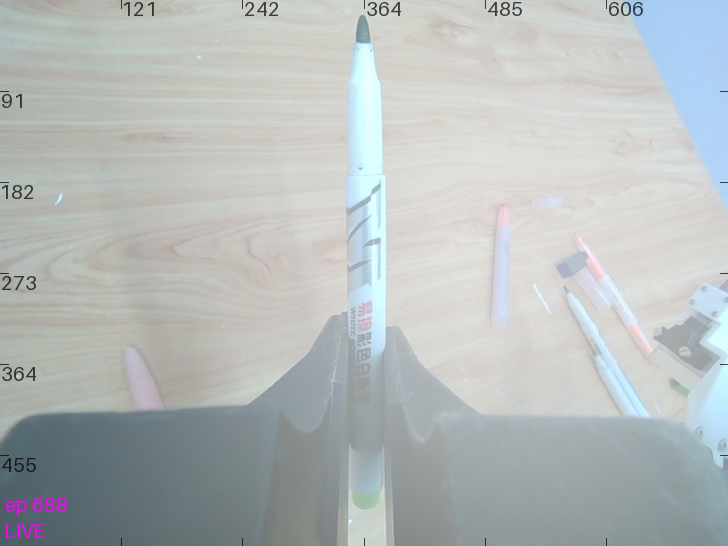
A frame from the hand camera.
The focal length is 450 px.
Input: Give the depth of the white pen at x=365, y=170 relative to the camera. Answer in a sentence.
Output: The z-distance from the camera to the white pen at x=365, y=170 is 104 mm.
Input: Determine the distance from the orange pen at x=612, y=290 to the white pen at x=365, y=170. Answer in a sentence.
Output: Measured point to point, the orange pen at x=612, y=290 and the white pen at x=365, y=170 are 347 mm apart.
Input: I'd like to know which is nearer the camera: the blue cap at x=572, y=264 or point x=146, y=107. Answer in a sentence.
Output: Comparing how far the blue cap at x=572, y=264 and point x=146, y=107 are from the camera, the nearer is point x=146, y=107.
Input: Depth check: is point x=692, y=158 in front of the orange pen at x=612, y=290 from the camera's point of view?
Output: no
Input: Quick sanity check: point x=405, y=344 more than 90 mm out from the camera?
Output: yes
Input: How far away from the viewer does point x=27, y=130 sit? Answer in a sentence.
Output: Looking through the camera, point x=27, y=130 is about 221 mm away.
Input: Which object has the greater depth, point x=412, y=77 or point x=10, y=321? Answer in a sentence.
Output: Of point x=412, y=77 and point x=10, y=321, the camera is farther from point x=412, y=77.
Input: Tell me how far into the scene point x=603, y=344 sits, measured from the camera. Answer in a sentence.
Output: From the look of it, point x=603, y=344 is 349 mm from the camera.
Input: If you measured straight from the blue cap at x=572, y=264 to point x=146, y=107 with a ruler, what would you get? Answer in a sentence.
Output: Taking depth into account, the blue cap at x=572, y=264 and point x=146, y=107 are 326 mm apart.
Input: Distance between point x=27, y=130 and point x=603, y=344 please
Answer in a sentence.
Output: The segment joining point x=27, y=130 and point x=603, y=344 has a length of 399 mm.
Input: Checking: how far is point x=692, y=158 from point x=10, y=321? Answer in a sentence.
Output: distance from point x=692, y=158 to point x=10, y=321 is roughly 685 mm
